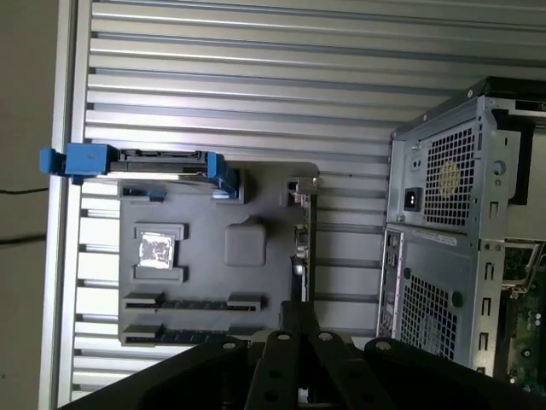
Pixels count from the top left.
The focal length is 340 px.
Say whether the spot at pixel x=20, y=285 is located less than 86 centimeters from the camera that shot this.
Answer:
No
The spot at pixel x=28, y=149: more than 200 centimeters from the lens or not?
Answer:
No
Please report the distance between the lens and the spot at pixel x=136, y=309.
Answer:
Somewhere near 34.9 centimeters.
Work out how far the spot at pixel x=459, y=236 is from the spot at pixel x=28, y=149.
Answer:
Roughly 135.6 centimeters.
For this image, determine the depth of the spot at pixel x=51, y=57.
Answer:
Depth: 113.0 centimeters.
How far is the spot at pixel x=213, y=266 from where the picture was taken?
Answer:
36.9 centimeters from the camera.
